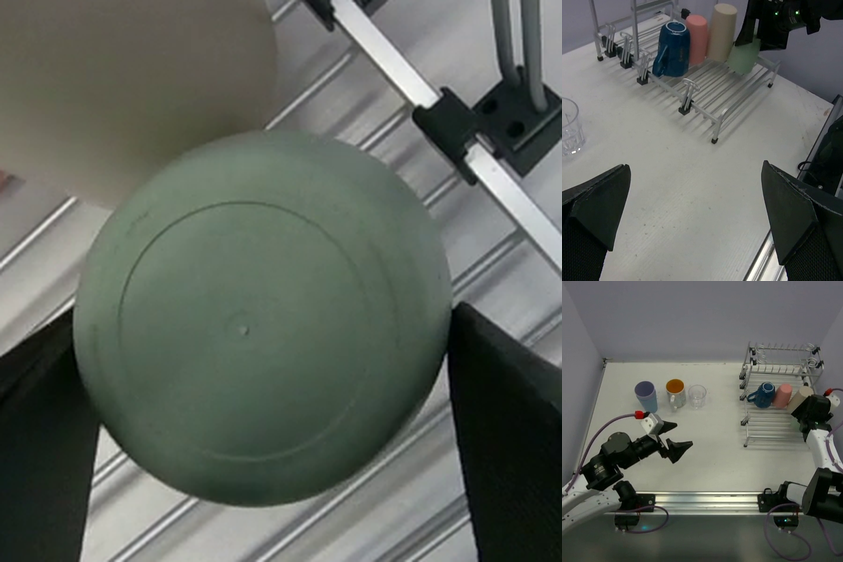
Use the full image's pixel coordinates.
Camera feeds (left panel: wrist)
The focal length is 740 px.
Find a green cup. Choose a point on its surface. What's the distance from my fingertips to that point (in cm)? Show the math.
Where the fingertips would meet: at (274, 304), depth ≈ 14.9 cm
Green cup: at (261, 319), depth ≈ 11.2 cm
Forward = object depth - fingertip depth = 11.2 - 14.9 = -3.7 cm
Right of the fingertips ≈ -0.2 cm
Down from the fingertips ≈ -0.2 cm
Straight-line distance = sqrt(forward^2 + right^2 + down^2) = sqrt((-3.7)^2 + (-0.2)^2 + (-0.2)^2) = 3.7 cm
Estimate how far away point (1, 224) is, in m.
0.282
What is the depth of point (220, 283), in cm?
11.2
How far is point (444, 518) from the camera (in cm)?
24.9
